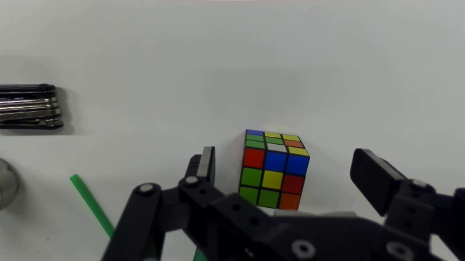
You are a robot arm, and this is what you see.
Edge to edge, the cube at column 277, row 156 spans 5.3 cm.
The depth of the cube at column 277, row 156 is 20.4 cm.
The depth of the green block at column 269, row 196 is 21.4 cm.
